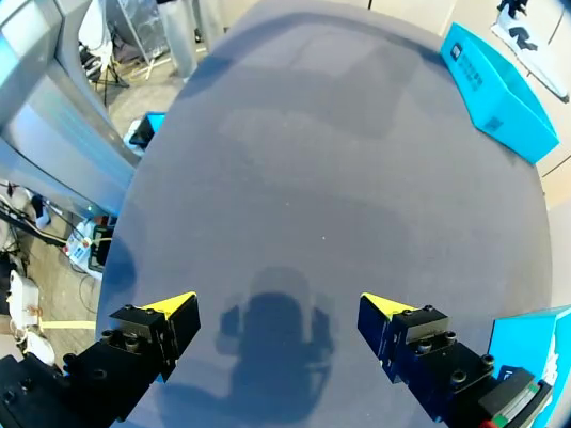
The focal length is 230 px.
Checking point (187, 32) against point (424, 151), the farther from the camera turns out to be point (187, 32).
From point (187, 32) to point (424, 151) it is 1565 millimeters.
Point (273, 146) and point (464, 225) sit about 331 millimeters from each other.
Point (323, 188) is at a depth of 297 millimeters.
Looking through the camera, point (299, 127) is about 330 millimeters away.
The z-distance from the camera to point (273, 146) is 318 millimeters.
The distance from point (424, 223) to point (299, 127) is 237 millimeters.
By my estimate, point (464, 225) is 278 millimeters from the camera.
